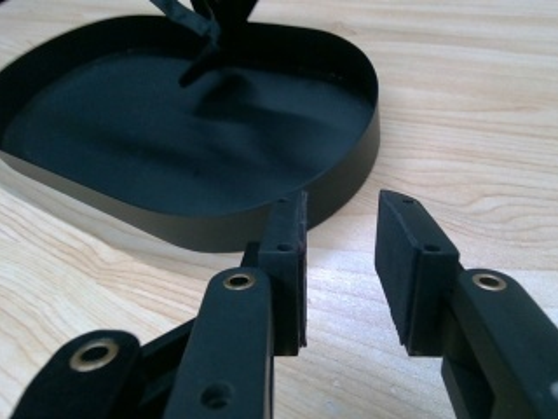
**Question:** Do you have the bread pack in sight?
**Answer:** No

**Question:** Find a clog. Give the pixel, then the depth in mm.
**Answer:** This image doesn't seem to have a clog in it.

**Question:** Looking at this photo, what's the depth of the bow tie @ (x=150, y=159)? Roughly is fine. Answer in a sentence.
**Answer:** I can't tell, because I don't see any bow tie.

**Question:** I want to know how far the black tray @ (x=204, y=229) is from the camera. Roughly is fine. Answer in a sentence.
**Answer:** The black tray @ (x=204, y=229) is at a depth of 167mm.

